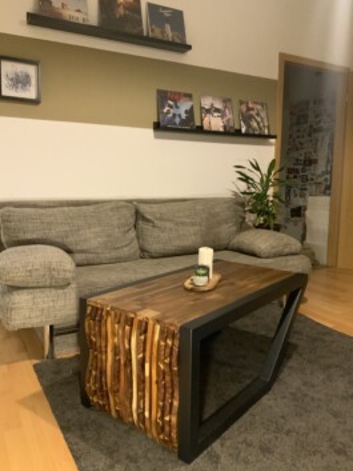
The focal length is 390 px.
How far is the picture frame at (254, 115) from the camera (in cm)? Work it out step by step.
Endpoints: (254, 101), (254, 135)
Physical span ≈ 29.6 cm
Span in pixels = 135 - 101 = 34 px
Distance from the camera = focal length · physical span / span in pixels = 390 · 29.6 / 34 = 339.5 cm
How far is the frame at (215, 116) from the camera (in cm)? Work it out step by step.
Endpoints: (217, 97), (217, 132)
Physical span ≈ 29.0 cm
Span in pixels = 132 - 97 = 35 px
Distance from the camera = focal length · physical span / span in pixels = 390 · 29.0 / 35 = 323.1 cm
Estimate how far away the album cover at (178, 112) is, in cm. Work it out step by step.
Endpoints: (175, 91), (175, 129)
Physical span ≈ 29.4 cm
Span in pixels = 129 - 91 = 38 px
Distance from the camera = focal length · physical span / span in pixels = 390 · 29.4 / 38 = 301.7 cm
